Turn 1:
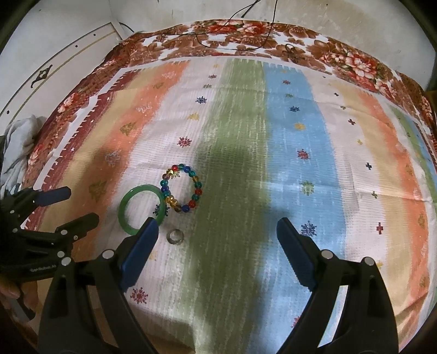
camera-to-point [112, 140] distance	28 cm
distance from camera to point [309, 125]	27 cm
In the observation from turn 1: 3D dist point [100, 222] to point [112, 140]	17 cm
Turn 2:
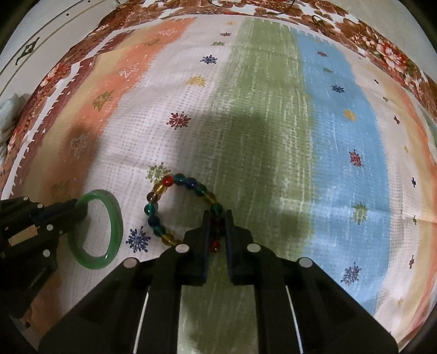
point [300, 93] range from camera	17 cm
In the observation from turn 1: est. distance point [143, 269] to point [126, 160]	18 cm
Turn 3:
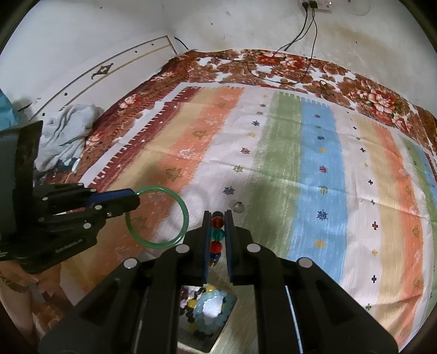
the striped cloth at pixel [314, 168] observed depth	34 cm
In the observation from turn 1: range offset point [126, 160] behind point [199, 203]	4 cm
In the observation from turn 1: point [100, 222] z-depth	20 cm
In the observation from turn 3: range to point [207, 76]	71 cm
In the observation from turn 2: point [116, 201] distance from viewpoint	13 cm
